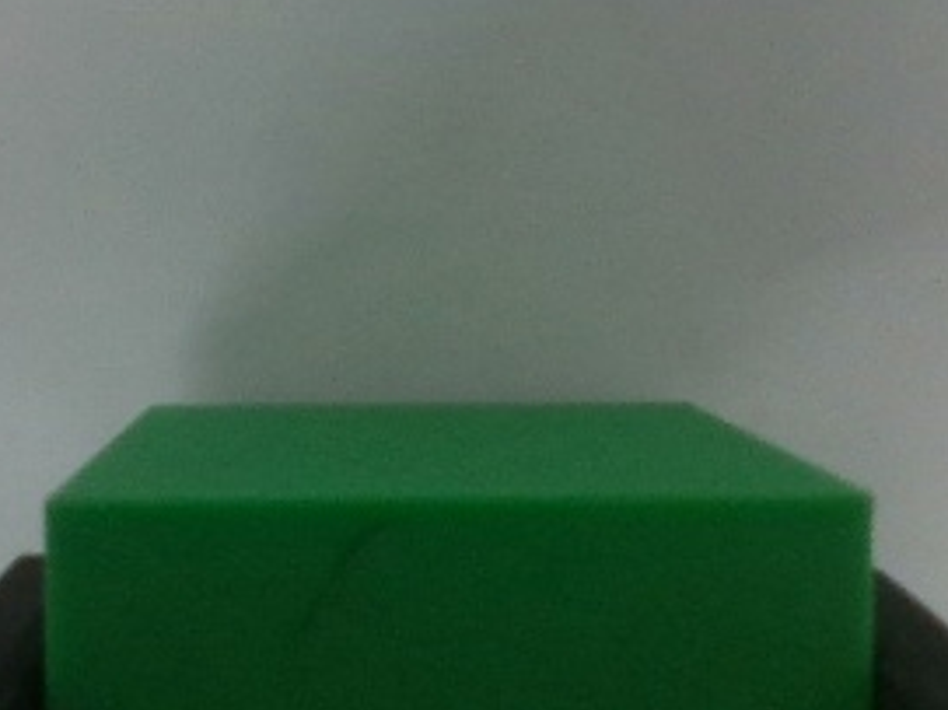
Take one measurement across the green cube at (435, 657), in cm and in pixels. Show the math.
True size ~ 5.2 cm
Edges: (50, 657), (869, 657)
Apparent size = 869 - 50 = 819 px
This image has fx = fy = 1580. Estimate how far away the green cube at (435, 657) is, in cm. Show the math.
Distance from the camera = focal length * true size / apparent size = 1580 * 5.2 / 819 = 10.0 cm
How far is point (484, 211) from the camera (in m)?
0.16
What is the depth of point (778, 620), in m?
0.10
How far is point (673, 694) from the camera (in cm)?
9.9
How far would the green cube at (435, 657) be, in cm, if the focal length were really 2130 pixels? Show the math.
Distance from the camera = focal length * true size / apparent size = 2130 * 5.2 / 819 = 13.5 cm
